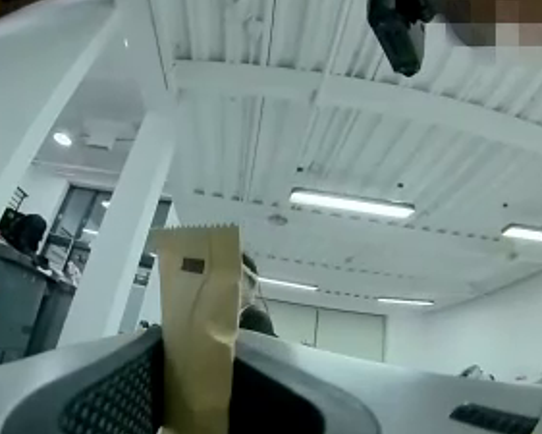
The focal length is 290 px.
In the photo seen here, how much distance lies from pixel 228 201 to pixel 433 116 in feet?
8.264

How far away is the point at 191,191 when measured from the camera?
366.0cm

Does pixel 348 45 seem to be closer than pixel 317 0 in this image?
No

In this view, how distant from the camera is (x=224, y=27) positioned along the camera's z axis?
1676mm

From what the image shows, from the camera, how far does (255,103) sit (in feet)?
7.502

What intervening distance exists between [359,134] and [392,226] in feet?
6.005

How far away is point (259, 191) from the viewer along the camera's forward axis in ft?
11.708

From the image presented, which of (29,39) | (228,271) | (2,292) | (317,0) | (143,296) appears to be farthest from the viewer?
(143,296)

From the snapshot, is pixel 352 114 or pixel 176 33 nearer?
pixel 176 33

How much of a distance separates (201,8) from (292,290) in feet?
17.580

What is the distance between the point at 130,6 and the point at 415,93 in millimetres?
2025

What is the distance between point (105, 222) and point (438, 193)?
132.36 inches

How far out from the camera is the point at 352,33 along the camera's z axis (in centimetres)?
171.0

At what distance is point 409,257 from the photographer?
195.32 inches

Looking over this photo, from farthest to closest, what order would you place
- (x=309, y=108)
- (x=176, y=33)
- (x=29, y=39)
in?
(x=309, y=108), (x=176, y=33), (x=29, y=39)

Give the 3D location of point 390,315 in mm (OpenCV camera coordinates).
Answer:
(2679, 2145, 6467)

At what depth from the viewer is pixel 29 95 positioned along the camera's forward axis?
2.831 feet

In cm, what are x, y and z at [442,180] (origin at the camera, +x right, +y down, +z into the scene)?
(182.7, -34.6, 304.0)

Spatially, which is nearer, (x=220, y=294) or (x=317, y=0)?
(x=220, y=294)

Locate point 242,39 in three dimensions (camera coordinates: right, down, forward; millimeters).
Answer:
(-139, -1196, 1761)

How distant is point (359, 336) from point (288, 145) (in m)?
4.798

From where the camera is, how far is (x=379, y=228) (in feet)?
13.200

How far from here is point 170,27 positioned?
64.95 inches
